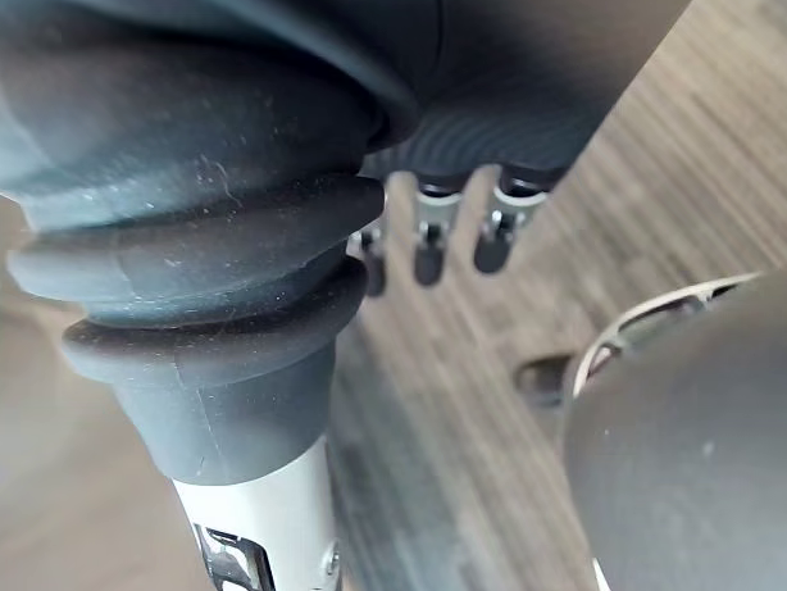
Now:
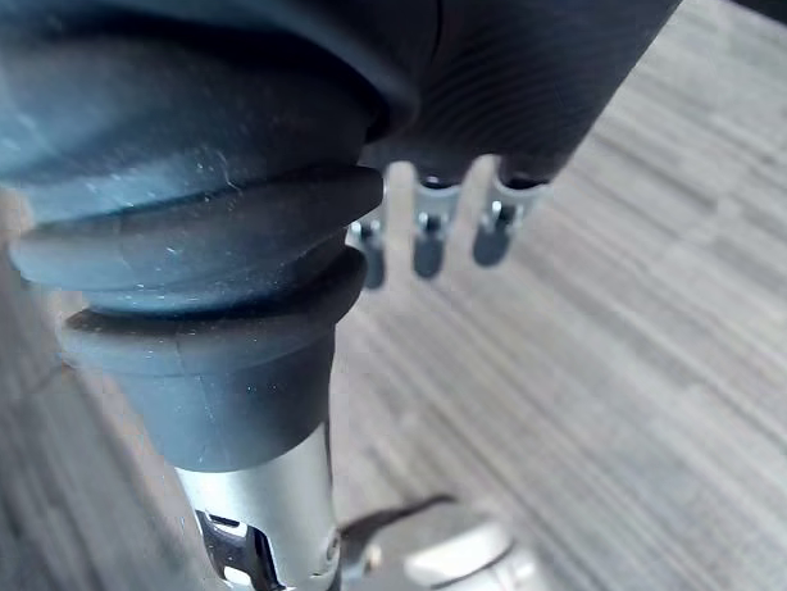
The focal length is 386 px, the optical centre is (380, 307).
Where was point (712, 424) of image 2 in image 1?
out of view
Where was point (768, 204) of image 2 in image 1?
out of view
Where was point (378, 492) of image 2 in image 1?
[573, 337]
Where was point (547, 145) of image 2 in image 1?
on the gripper
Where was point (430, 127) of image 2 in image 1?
on the gripper
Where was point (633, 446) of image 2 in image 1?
out of view
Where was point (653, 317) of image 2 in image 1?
out of view
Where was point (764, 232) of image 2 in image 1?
out of view
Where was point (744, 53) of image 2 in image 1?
out of view
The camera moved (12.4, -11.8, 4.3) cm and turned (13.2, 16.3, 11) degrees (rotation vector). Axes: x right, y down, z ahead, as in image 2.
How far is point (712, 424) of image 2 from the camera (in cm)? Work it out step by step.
In image 1: out of view, so can't triangulate
Depth by eye ≈ 46.5 cm
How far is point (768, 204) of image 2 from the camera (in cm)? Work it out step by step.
In image 1: out of view, so can't triangulate
Depth by eye ≈ 52.5 cm
